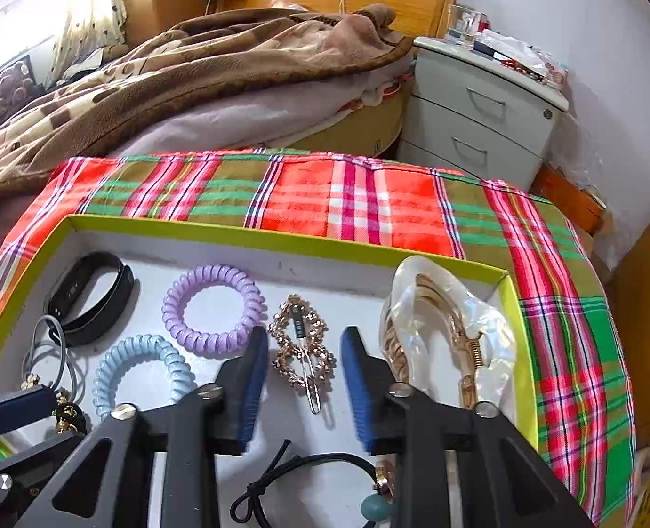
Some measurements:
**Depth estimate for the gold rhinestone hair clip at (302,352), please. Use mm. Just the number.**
129

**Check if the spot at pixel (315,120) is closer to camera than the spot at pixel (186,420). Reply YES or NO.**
NO.

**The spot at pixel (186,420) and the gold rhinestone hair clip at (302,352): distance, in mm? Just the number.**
73

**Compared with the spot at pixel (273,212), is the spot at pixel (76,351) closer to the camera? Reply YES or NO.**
YES.

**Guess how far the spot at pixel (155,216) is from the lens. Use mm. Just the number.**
180

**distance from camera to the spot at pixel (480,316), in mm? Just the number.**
107

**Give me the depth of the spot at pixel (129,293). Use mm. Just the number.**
138

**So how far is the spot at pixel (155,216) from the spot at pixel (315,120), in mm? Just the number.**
418

